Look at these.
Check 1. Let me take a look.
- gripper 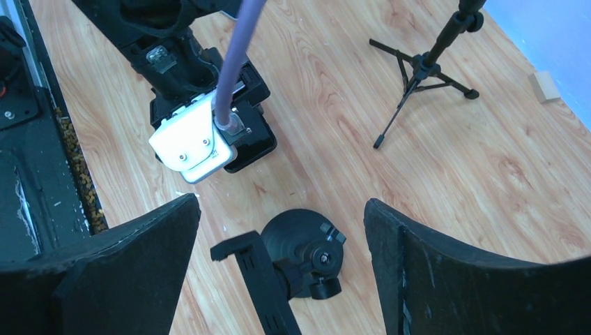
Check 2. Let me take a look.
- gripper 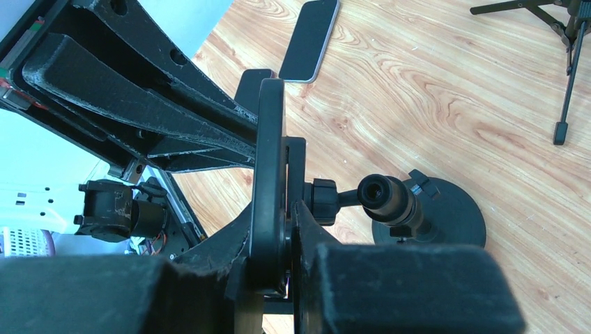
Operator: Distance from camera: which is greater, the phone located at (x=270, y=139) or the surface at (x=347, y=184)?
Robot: Looking at the phone located at (x=270, y=139) and the surface at (x=347, y=184), the one further back is the surface at (x=347, y=184).
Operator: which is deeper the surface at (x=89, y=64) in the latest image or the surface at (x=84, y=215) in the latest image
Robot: Looking at the surface at (x=89, y=64) in the latest image and the surface at (x=84, y=215) in the latest image, the one further back is the surface at (x=84, y=215) in the latest image.
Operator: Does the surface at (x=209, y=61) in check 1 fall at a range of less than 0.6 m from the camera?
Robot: Yes.
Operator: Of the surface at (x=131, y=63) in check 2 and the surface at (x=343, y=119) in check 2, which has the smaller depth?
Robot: Between the surface at (x=131, y=63) in check 2 and the surface at (x=343, y=119) in check 2, the lens is nearest to the surface at (x=131, y=63) in check 2.
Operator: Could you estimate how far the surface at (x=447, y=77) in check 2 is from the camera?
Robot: The depth of the surface at (x=447, y=77) in check 2 is 0.360 m.
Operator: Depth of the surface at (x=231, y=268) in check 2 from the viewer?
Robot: From the lens, the surface at (x=231, y=268) in check 2 is about 0.062 m away.
